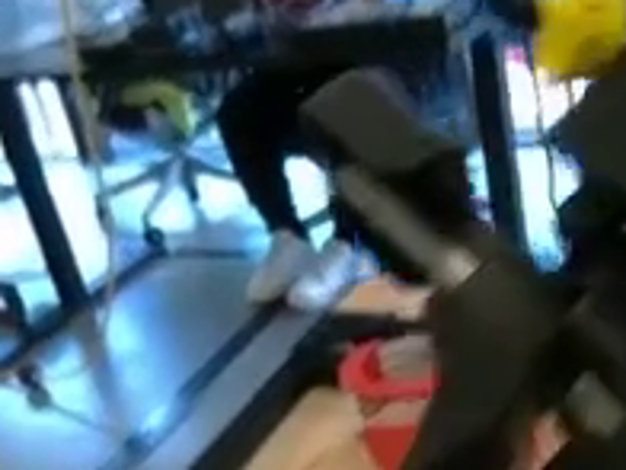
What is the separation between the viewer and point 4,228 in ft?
14.311

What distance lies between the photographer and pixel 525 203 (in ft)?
8.738

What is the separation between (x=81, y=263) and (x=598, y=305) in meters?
3.517

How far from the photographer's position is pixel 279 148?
122.94 inches

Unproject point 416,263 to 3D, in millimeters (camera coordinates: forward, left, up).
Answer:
(251, -26, -7)

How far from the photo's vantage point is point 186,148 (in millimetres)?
3921

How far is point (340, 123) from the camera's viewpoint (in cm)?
25.0

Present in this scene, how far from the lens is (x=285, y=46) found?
2.329 m

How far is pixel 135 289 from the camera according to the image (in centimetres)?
355.8

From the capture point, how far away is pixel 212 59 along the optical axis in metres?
2.394

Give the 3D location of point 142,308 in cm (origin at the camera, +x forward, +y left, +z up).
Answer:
(340.0, 53.0, -24.2)

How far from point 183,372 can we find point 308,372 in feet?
7.123

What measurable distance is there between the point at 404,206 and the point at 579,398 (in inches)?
2.49

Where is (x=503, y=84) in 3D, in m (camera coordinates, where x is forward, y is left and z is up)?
(2.536, -0.466, 0.361)

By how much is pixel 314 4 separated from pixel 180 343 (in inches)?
44.52

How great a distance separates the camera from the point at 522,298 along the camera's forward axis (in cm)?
22.0
